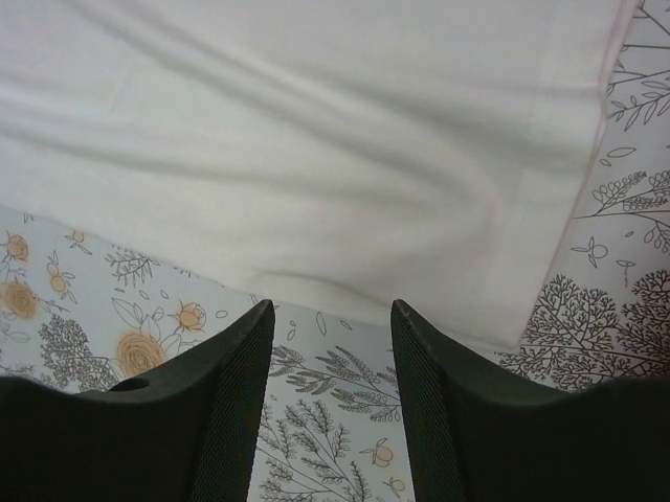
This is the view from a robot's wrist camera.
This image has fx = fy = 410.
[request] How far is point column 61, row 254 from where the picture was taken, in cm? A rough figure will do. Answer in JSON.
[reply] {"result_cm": 26}
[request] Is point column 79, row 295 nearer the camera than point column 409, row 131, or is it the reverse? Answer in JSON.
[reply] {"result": "point column 409, row 131"}
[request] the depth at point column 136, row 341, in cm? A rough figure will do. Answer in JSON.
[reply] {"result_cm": 26}
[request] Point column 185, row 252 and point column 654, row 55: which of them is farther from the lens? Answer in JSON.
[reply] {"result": "point column 185, row 252"}
